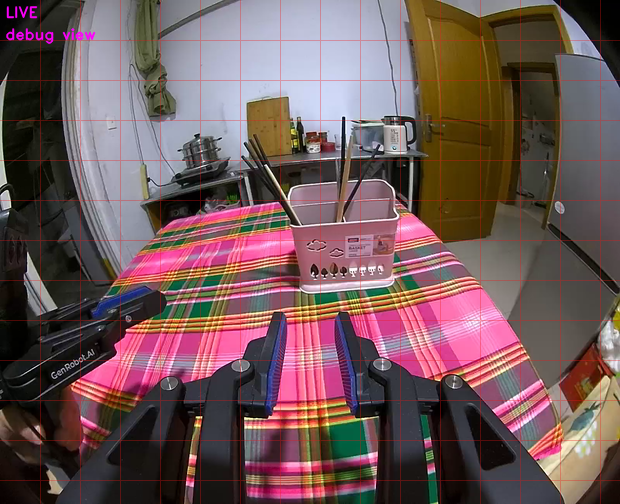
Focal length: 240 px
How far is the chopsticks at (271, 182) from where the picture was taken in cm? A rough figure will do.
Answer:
29
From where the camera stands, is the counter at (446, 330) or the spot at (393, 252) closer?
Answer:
counter at (446, 330)
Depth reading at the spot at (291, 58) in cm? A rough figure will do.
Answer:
126
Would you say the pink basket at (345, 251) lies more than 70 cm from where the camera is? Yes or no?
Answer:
No.
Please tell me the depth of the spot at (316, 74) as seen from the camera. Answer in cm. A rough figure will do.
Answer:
133
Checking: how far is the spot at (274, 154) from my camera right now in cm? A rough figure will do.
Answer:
158
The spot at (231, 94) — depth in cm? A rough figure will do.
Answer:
138
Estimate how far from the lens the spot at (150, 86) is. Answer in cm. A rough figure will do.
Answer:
108
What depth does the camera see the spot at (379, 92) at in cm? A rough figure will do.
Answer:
140
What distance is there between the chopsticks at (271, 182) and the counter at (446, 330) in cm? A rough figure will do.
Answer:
29
